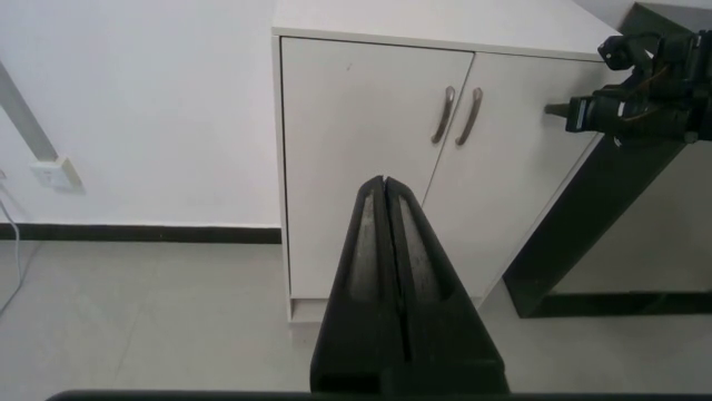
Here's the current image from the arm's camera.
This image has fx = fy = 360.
Question: From the camera, how far is pixel (x=605, y=314)? Give it in inches. Leave out the unit.
Answer: 49.2

Question: i need the depth for pixel (x=570, y=263)
Give it in inches. Leave out the unit.
Answer: 38.6

Question: Need to know the nearer one: pixel (x=522, y=18) or pixel (x=63, y=360).
Answer: pixel (x=522, y=18)

Question: How far are pixel (x=63, y=360) and pixel (x=605, y=314) from each other? Give it in inches. Leave out the unit.
Answer: 66.1

